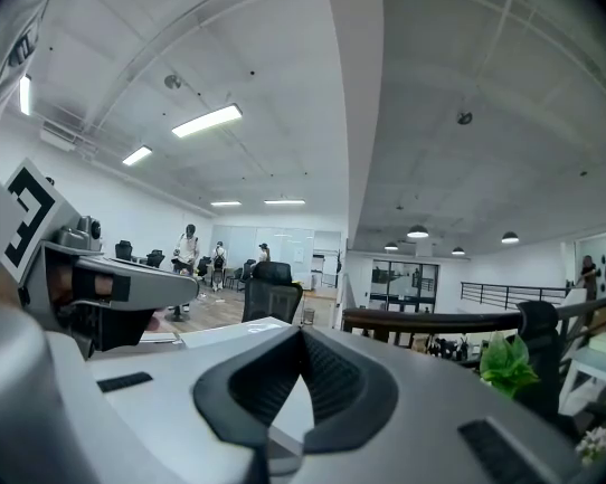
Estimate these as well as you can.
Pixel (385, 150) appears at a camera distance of 8.9 feet.
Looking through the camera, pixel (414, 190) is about 12.1 feet away.
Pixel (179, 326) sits 6.4 feet from the camera.
